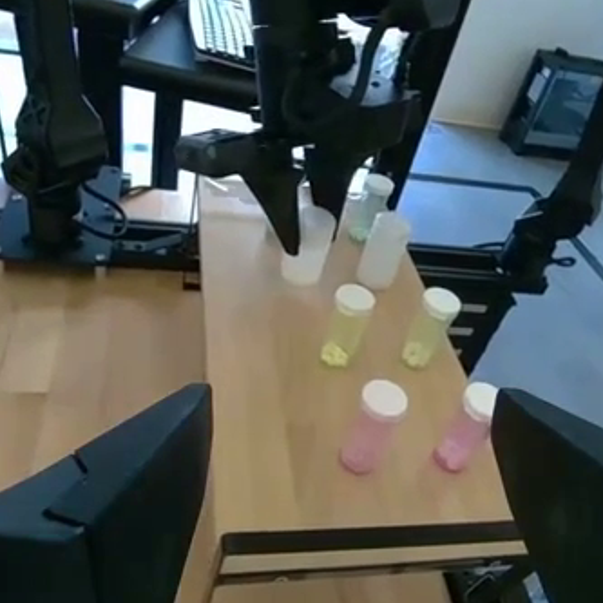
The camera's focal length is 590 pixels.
Suppose the image is mirrored top-to-bottom; is the pink bottle near (382,397) then positioned higher in it than the white bottle near (382,254)?
Yes.
With two side-by-side cameras at this spot, which would have the smaller pixel offset between views: the white bottle near (382,254) or the pink bottle near (382,397)?
The white bottle.
